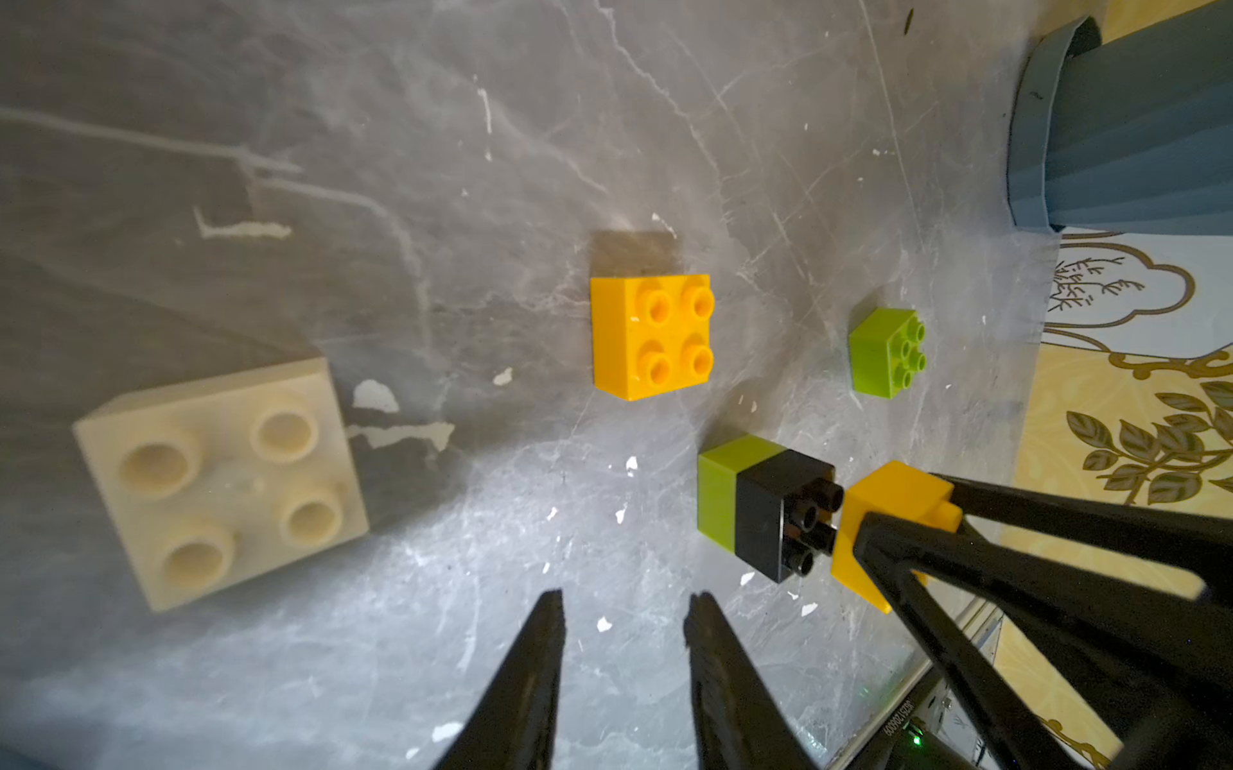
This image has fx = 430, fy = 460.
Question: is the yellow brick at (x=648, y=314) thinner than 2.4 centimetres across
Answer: No.

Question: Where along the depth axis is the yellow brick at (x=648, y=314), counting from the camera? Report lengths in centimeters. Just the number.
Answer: 11.3

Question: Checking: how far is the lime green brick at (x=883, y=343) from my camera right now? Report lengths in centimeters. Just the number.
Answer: 20.3

